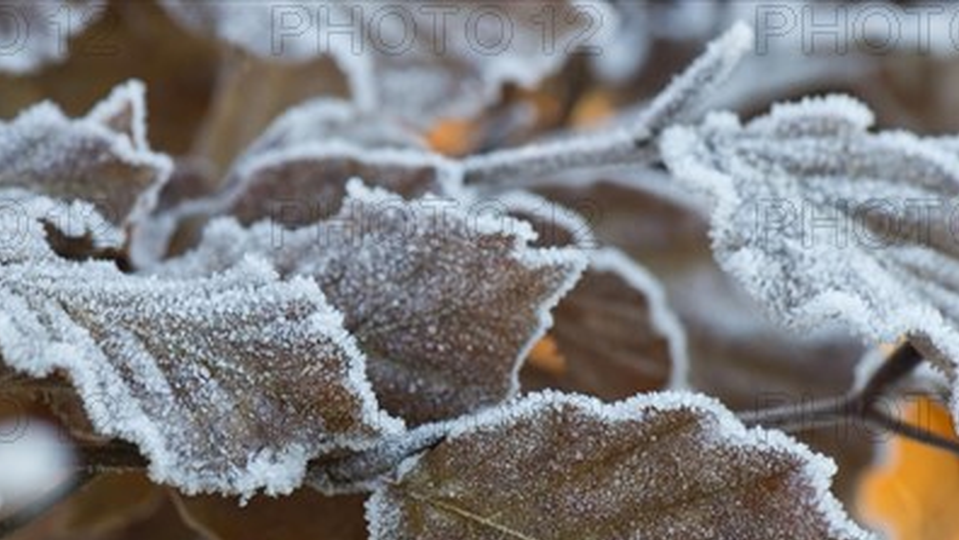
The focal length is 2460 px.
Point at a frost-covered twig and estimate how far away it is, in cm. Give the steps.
Location: (618, 139)
Edges: (466, 182), (749, 49)
Size in the image = sqrt((749 - 466)^2 + (182 - 49)^2) = 313 px
True size ≈ 3.2 cm
Depth = focal length * true size / size in the image = 2460 * 3.2 / 313 = 25.2 cm
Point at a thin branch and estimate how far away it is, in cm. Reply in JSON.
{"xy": [863, 408], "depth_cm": 25.7}
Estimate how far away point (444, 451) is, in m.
0.228
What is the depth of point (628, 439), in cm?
22.4
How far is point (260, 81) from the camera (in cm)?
29.9
